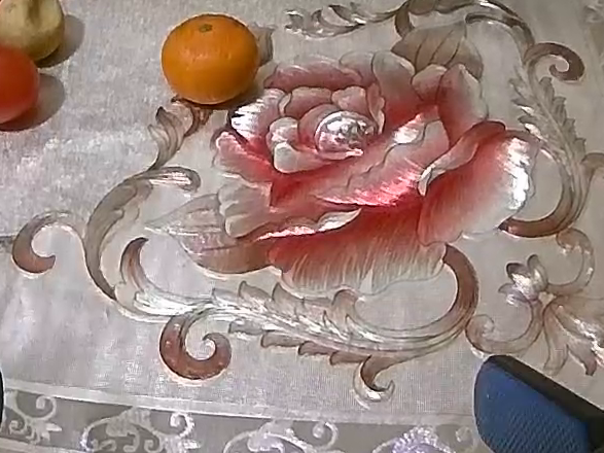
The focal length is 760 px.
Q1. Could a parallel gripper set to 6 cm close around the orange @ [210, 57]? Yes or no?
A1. yes

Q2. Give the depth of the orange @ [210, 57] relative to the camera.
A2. about 24.1 cm

